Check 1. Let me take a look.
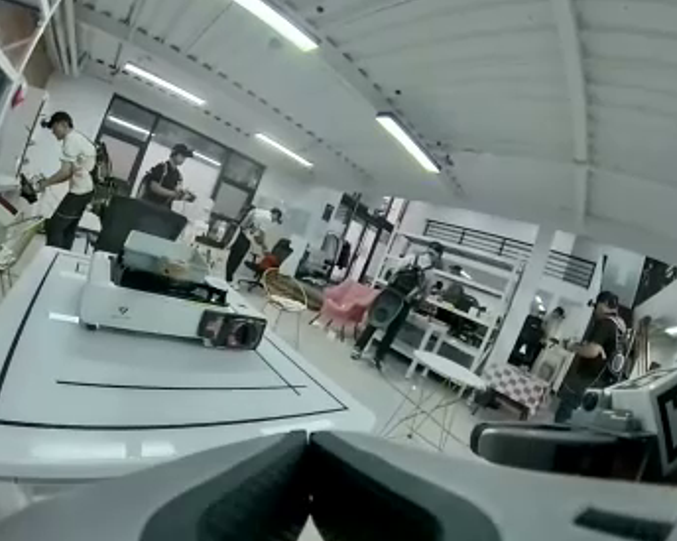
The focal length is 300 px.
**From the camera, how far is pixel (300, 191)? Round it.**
Approximately 4.9 m.

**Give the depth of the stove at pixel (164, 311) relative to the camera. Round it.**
Approximately 0.4 m.

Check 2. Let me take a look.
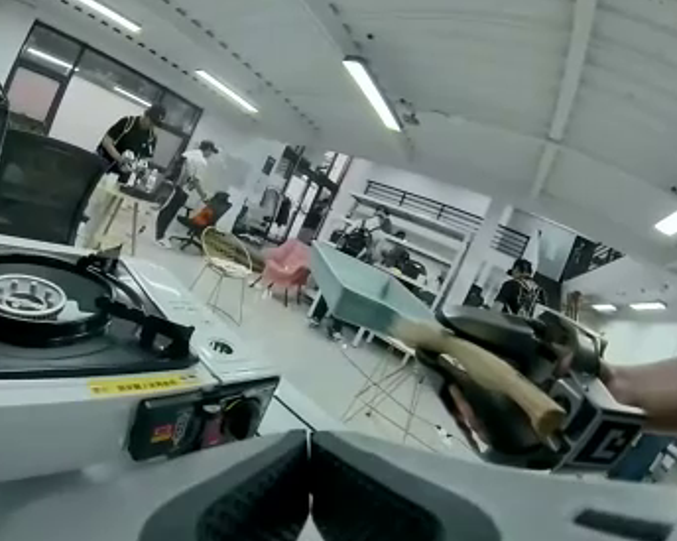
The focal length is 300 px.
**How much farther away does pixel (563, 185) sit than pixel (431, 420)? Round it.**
Approximately 0.8 m.

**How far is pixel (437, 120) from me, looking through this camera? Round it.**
Approximately 3.2 m.

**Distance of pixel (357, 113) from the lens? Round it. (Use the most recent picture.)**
Approximately 3.9 m.

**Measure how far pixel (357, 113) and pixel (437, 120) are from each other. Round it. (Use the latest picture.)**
Approximately 1.2 m.

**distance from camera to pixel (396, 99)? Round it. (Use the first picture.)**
Approximately 2.9 m.

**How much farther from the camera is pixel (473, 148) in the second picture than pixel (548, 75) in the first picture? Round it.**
1.7 m.

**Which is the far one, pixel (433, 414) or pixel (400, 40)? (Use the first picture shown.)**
Pixel (433, 414).

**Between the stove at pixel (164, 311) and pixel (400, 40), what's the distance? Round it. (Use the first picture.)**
Approximately 2.6 m.

